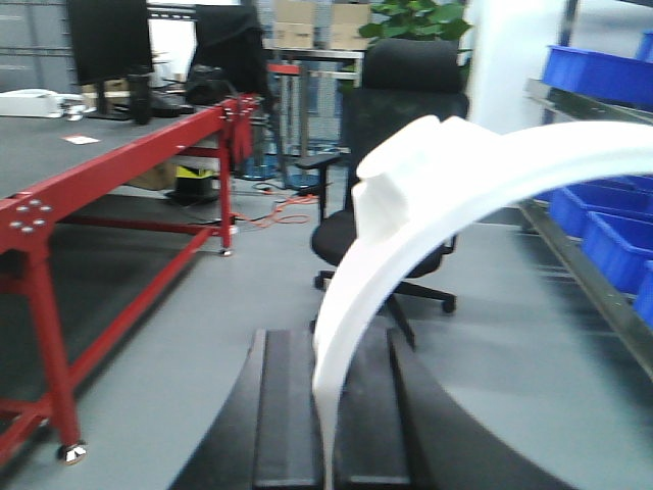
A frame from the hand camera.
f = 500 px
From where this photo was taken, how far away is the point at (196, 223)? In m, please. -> 3.04 m.
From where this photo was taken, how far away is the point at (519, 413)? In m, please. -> 1.63 m.
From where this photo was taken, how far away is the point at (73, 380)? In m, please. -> 1.54 m.
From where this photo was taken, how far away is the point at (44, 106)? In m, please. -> 2.06 m.
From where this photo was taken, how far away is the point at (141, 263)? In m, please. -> 2.53 m.
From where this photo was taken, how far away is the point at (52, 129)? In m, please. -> 1.85 m.
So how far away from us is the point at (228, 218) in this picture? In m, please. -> 2.63 m.
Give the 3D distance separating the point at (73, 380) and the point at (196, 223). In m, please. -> 1.58 m.
